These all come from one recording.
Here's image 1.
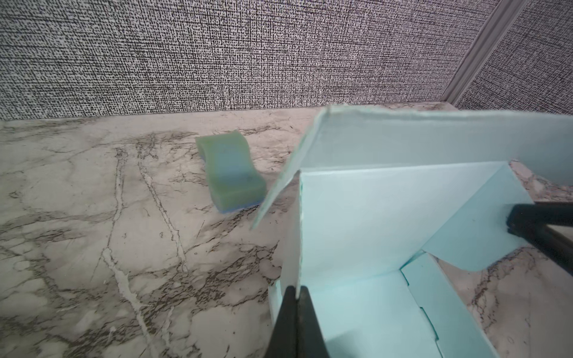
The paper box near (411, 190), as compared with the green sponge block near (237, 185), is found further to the right in the image.
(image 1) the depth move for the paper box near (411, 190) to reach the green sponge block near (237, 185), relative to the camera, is farther
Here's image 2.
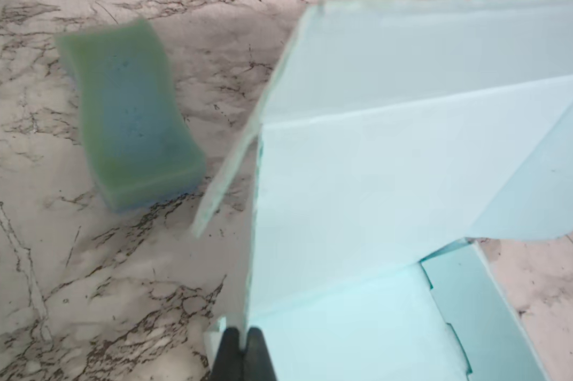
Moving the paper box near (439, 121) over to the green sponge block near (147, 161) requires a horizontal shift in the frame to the left.
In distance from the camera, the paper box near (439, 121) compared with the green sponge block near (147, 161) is closer.
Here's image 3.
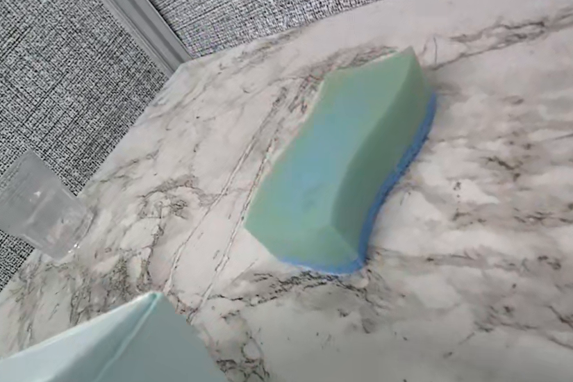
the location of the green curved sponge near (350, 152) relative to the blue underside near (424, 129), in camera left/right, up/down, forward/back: 4.2 cm to the left, 1.4 cm down and 1.9 cm back
